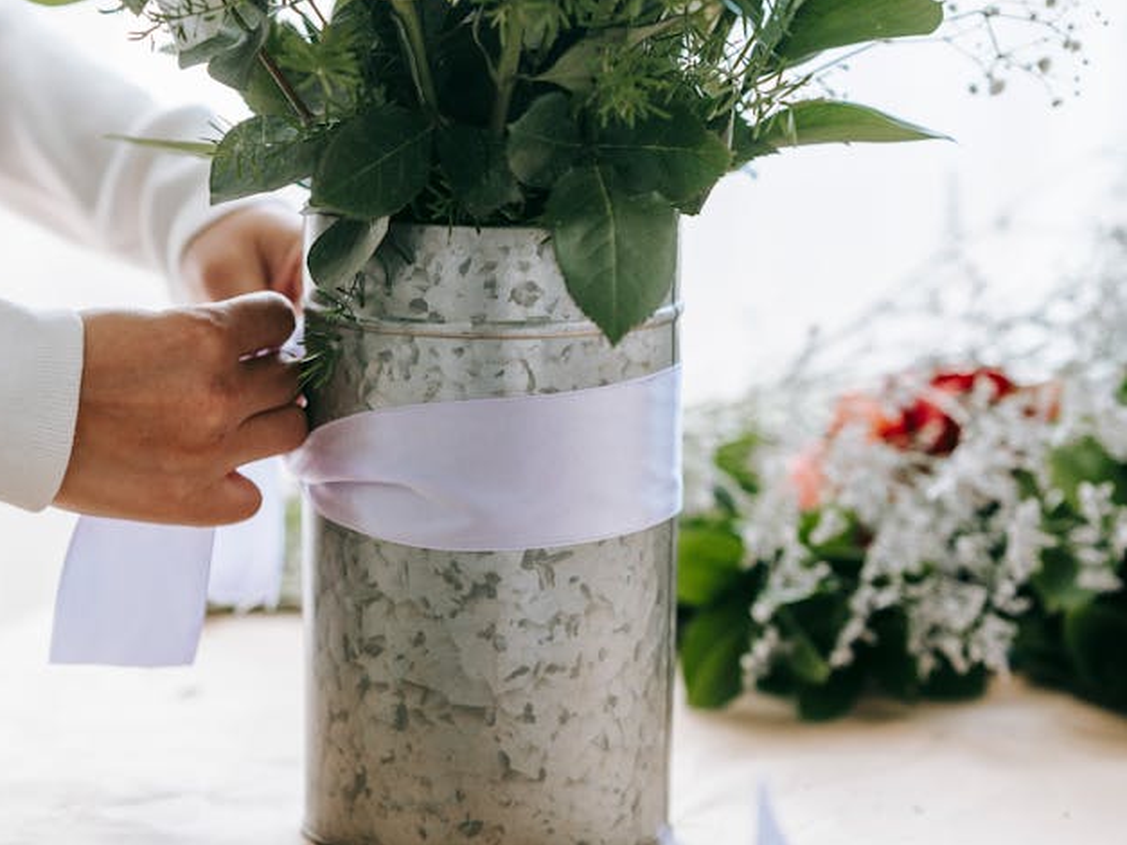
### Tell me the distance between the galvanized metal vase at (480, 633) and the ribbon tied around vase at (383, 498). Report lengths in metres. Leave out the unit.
0.07

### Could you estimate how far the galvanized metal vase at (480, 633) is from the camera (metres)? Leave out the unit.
1.35

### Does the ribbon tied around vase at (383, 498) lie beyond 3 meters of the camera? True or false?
false

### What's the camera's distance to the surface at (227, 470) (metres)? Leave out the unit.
1.41

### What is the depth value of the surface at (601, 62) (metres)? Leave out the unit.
1.25

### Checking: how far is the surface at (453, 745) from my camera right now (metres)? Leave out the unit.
1.36

